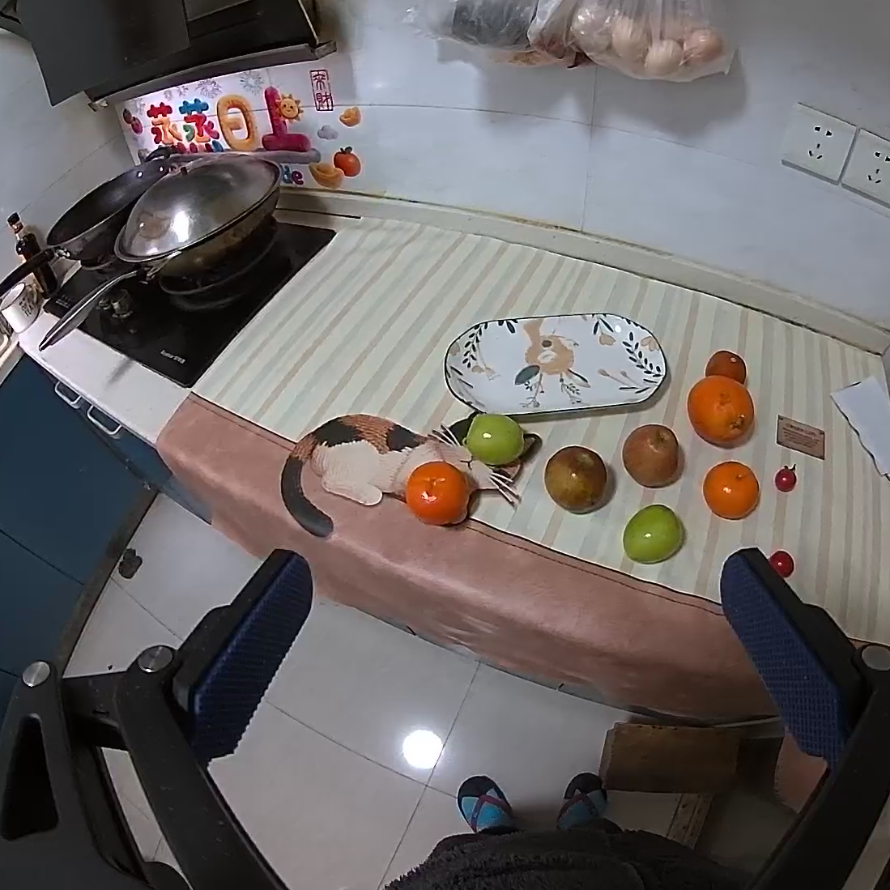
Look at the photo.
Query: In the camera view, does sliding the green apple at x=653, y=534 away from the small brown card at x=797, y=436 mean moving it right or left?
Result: Left.
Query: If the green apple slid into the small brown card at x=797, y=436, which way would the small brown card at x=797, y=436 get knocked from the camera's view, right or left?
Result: Right.
